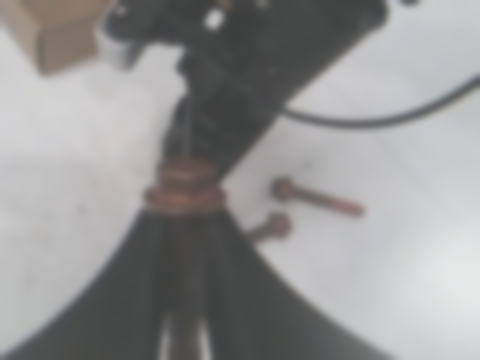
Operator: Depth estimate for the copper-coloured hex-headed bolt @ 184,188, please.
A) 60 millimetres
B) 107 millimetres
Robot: B
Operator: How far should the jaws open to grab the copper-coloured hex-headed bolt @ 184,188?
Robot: 17 millimetres
